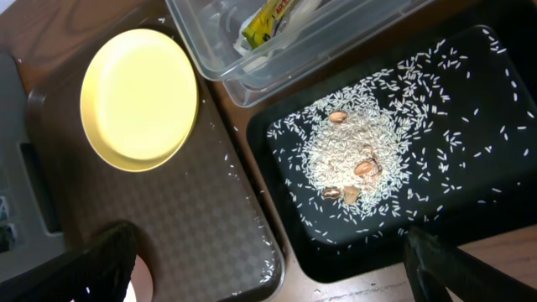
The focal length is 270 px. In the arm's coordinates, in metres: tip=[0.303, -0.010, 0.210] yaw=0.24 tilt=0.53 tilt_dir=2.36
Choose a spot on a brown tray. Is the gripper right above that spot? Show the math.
Brown tray: pixel (210, 252)
Spot straight below the gripper: (323, 184)
Error right in the picture ≈ -0.142 m
Error up in the picture ≈ -0.091 m
Picture right, in the arm's axes = (cos(yaw), sin(yaw)) = (cos(0.24), sin(0.24)) = (0.971, 0.238)
Picture up, in the arm's axes = (-sin(yaw), cos(yaw)) = (-0.238, 0.971)
Move = error right × picture right + error up × picture up = -0.142 × (0.971, 0.238) + (-0.091) × (-0.238, 0.971) = (-0.116, -0.122) m
Goal = tip + move = (0.303, -0.010) + (-0.116, -0.122) = (0.187, -0.132) m
Distance to move = √((-0.116)² + (-0.122)²) = 0.168 m
Lined up (within 0.02 m)? 0.168 ≥ 0.02, so no
